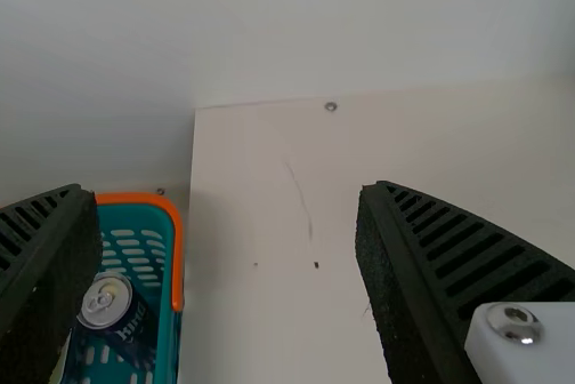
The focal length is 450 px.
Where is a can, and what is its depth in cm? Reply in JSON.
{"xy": [114, 313], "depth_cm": 40.4}
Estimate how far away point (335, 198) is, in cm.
46.6
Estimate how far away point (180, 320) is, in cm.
39.8
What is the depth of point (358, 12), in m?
0.467
